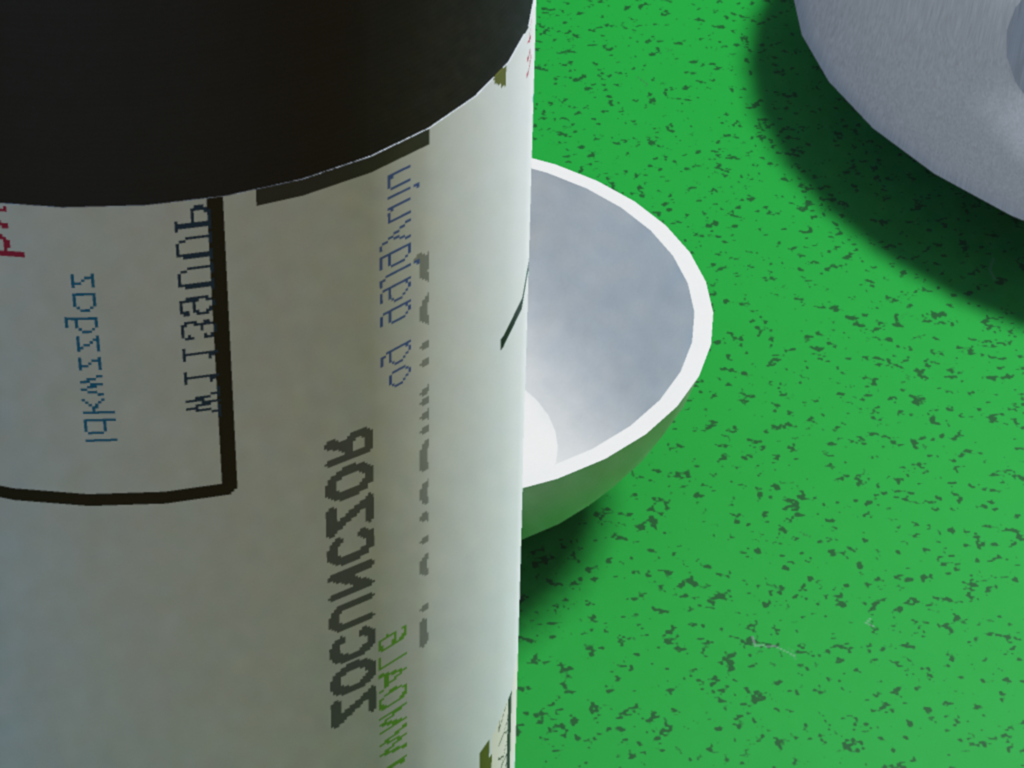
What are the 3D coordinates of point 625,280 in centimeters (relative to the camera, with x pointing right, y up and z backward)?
(2.0, 1.8, -48.6)

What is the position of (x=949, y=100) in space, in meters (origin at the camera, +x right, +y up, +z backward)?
(0.088, 0.057, -0.561)

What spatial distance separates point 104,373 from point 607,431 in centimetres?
20.8

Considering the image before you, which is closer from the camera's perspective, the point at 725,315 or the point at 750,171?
the point at 725,315

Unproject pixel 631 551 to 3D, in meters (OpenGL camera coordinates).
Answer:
(0.020, -0.028, -0.464)

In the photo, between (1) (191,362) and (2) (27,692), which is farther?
(2) (27,692)

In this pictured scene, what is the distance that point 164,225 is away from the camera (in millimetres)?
263

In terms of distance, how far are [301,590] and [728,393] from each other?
213 millimetres

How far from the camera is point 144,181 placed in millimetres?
260

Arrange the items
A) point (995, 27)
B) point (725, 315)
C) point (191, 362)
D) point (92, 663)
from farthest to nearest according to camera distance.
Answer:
1. point (995, 27)
2. point (725, 315)
3. point (92, 663)
4. point (191, 362)

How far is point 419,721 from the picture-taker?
32.0 cm

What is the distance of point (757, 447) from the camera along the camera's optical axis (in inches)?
19.17

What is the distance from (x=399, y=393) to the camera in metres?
0.289

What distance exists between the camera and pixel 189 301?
0.269 metres

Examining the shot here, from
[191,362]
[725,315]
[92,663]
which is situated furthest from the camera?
[725,315]

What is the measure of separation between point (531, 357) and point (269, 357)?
0.723 feet

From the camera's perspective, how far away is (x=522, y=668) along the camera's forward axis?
1.443ft

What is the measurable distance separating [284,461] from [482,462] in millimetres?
32

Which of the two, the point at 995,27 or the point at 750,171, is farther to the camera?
the point at 995,27

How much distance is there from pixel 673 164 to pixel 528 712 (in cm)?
16.3

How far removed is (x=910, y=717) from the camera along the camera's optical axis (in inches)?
17.04

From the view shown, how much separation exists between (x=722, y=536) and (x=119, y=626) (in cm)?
19.1

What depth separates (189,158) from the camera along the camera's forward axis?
26.0cm
